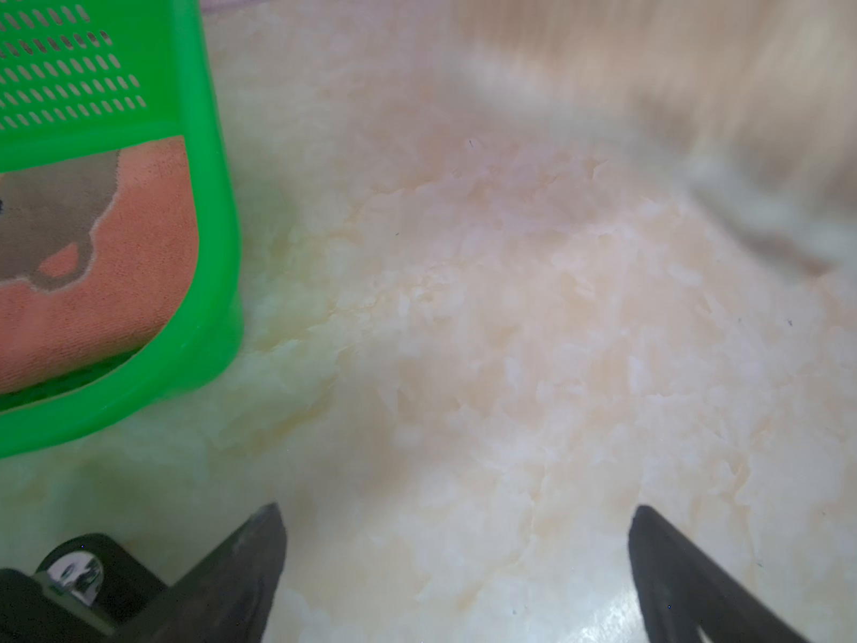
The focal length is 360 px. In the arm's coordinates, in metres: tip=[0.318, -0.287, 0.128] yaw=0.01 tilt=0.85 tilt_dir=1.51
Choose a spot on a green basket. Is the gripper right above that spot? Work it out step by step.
Green basket: pixel (100, 68)
Spot straight below the gripper: (434, 500)
Gap right in the picture ≈ -0.224 m
Gap up in the picture ≈ 0.245 m
Picture right, in the arm's axes = (cos(yaw), sin(yaw)) = (cos(0.01), sin(0.01)) = (1.000, 0.010)
Picture up, in the arm's axes = (-sin(yaw), cos(yaw)) = (-0.010, 1.000)
Move = gap right * picture right + gap up * picture up = -0.224 * (1.000, 0.010) + 0.245 * (-0.010, 1.000) = (-0.226, 0.243) m
New position = tip + move = (0.318, -0.287) + (-0.226, 0.243) = (0.092, -0.044) m
Distance to move = sqrt((-0.226)^2 + 0.243^2) = 0.332 m
Lined up (within 0.02 m)? 0.332 >= 0.02, so no
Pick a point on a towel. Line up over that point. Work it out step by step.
Towel: pixel (76, 237)
Spot straight below the gripper: (434, 500)
Gap right in the picture ≈ -0.218 m
Gap up in the picture ≈ 0.138 m
Picture right, in the arm's axes = (cos(yaw), sin(yaw)) = (cos(0.01), sin(0.01)) = (1.000, 0.010)
Picture up, in the arm's axes = (-sin(yaw), cos(yaw)) = (-0.010, 1.000)
Move = gap right * picture right + gap up * picture up = -0.218 * (1.000, 0.010) + 0.138 * (-0.010, 1.000) = (-0.219, 0.136) m
New position = tip + move = (0.318, -0.287) + (-0.219, 0.136) = (0.099, -0.151) m
Distance to move = sqrt((-0.219)^2 + 0.136^2) = 0.258 m
Lined up already (within 0.02 m)? 0.258 >= 0.02, so no
